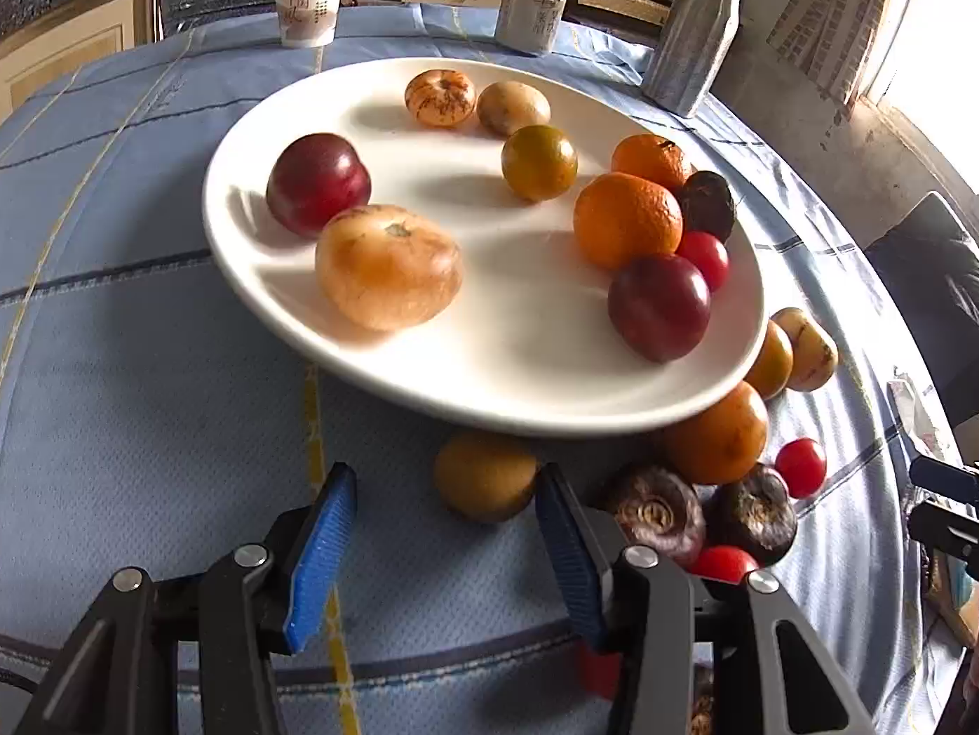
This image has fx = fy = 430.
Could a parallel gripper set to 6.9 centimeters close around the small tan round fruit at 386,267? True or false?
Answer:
True
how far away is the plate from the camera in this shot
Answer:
14.7 centimeters, roughly.
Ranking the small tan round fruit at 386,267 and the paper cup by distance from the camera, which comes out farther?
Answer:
The paper cup, I'd say.
